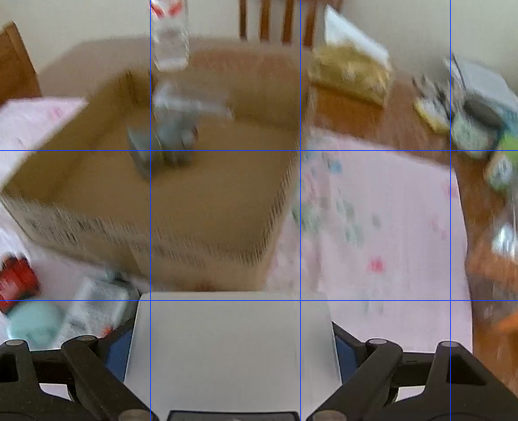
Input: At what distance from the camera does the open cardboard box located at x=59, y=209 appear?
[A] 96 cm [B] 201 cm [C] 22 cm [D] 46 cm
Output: C
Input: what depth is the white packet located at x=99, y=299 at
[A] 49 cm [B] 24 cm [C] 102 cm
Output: B
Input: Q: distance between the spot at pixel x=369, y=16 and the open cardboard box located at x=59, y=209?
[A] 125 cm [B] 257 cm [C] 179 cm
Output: A
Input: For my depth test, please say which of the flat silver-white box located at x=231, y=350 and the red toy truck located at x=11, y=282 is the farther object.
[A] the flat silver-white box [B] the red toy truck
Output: B
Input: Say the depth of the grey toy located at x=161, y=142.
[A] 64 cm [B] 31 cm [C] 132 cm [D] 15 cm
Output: B
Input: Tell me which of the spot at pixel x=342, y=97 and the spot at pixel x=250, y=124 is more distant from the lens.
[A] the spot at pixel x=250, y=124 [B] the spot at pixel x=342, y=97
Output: B
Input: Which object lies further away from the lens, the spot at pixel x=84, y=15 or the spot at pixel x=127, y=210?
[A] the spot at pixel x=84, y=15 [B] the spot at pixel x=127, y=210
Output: A
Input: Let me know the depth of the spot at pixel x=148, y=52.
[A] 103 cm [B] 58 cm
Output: B
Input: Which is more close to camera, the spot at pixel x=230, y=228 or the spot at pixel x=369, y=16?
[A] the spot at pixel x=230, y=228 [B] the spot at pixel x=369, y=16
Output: A
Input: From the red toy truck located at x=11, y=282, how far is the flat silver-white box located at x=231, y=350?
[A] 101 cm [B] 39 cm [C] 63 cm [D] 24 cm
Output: D
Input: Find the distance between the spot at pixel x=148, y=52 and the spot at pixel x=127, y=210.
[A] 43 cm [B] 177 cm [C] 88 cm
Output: A
